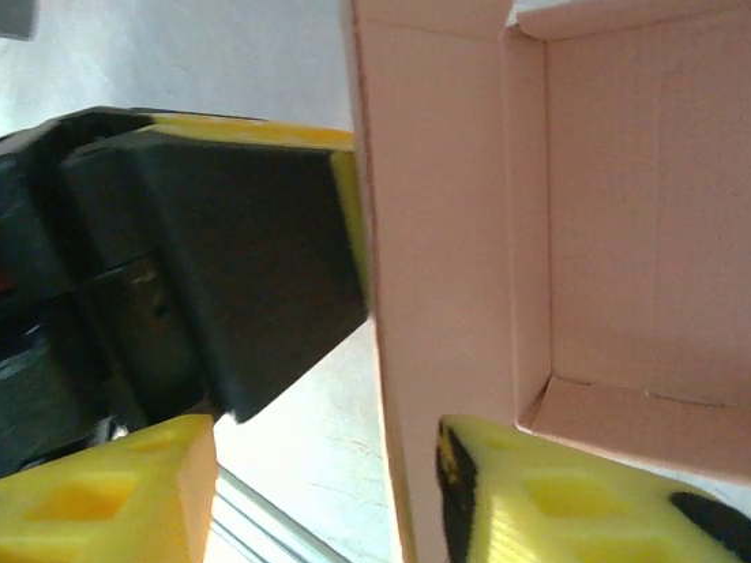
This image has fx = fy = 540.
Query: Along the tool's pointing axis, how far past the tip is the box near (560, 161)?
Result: 5.3 in
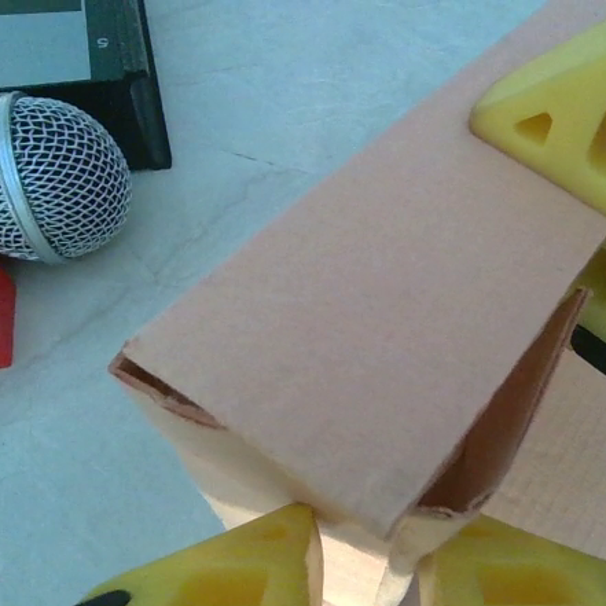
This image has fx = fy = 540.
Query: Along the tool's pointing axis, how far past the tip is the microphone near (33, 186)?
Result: 3.3 in
